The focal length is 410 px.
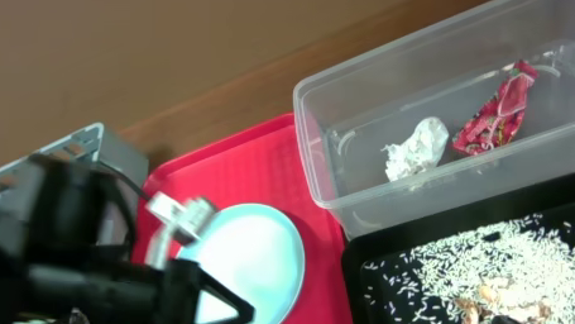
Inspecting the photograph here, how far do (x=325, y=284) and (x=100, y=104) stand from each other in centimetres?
54.9

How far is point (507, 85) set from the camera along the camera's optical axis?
1.563ft

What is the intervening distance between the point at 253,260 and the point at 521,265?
285 mm

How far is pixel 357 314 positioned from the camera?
0.396m

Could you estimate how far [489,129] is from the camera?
1.491 ft

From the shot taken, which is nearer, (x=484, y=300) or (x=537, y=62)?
(x=484, y=300)

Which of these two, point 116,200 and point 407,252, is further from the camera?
point 407,252

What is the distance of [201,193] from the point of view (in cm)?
60.5

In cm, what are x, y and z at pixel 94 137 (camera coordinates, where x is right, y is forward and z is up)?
(-31.3, 66.4, 3.9)

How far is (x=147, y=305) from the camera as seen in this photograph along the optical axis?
1.041ft

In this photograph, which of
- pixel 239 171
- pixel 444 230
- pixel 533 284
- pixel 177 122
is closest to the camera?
pixel 533 284

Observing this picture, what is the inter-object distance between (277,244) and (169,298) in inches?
7.14

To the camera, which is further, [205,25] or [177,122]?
[177,122]

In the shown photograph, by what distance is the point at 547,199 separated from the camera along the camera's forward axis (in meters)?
0.391

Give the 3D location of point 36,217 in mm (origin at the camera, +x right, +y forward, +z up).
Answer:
(-176, 284, -39)

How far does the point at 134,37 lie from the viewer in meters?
0.665

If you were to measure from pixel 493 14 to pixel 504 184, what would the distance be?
195 millimetres

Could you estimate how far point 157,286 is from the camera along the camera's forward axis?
0.325m

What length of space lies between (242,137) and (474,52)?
13.07 inches

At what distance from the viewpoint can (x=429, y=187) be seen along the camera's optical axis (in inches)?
14.89

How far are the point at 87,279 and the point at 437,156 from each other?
0.359 m

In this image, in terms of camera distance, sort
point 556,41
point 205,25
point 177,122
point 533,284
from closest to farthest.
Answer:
1. point 533,284
2. point 556,41
3. point 205,25
4. point 177,122

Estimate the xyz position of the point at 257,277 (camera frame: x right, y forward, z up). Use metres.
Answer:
(-0.036, 0.476, -0.136)
